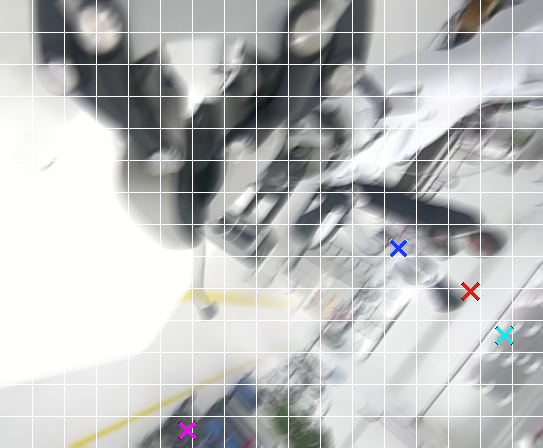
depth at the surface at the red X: 20 feet.
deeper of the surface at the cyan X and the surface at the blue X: The surface at the cyan X.
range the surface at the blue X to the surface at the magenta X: 10 feet.
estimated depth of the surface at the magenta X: 11 feet.
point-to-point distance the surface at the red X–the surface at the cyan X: 3 feet.
